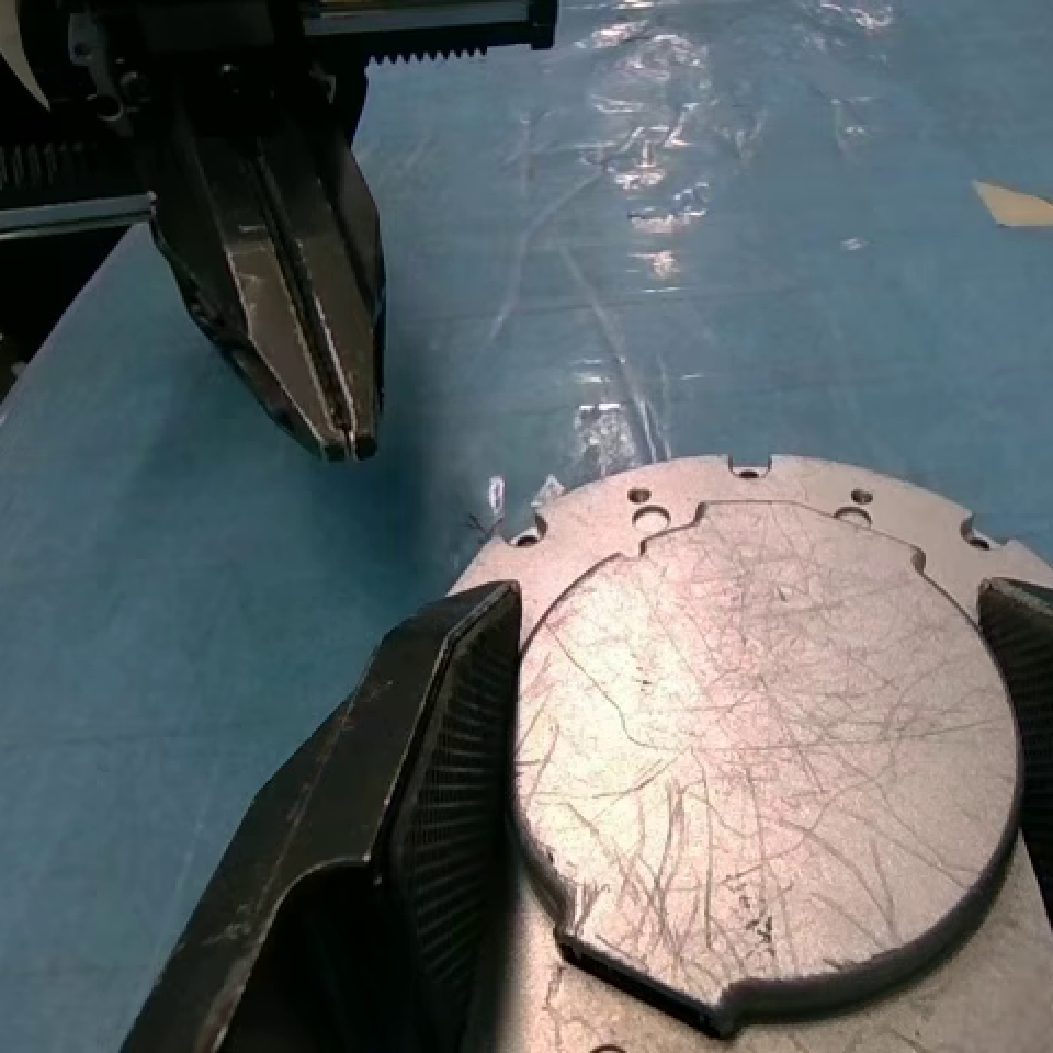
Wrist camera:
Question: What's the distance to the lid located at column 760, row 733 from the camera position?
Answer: 0.087 m

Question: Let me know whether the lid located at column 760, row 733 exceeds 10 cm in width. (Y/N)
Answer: N

